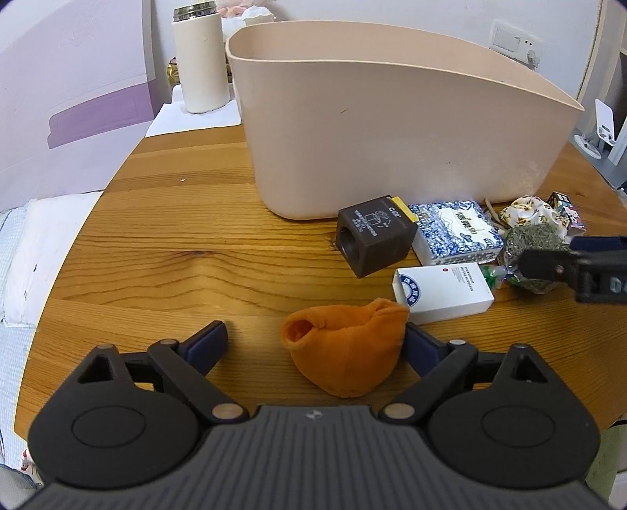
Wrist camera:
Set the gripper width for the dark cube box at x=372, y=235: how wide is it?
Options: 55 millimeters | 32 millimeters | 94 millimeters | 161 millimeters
55 millimeters
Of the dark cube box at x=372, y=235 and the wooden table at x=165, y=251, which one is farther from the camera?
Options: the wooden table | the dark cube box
the wooden table
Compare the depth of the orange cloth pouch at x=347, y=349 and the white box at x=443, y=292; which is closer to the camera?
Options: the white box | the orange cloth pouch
the orange cloth pouch
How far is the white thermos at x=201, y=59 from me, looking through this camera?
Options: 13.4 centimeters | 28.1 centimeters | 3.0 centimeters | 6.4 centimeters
28.1 centimeters
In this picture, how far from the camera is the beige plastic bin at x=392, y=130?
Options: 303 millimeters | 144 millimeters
144 millimeters
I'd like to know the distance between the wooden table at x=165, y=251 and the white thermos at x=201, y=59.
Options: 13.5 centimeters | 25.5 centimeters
25.5 centimeters
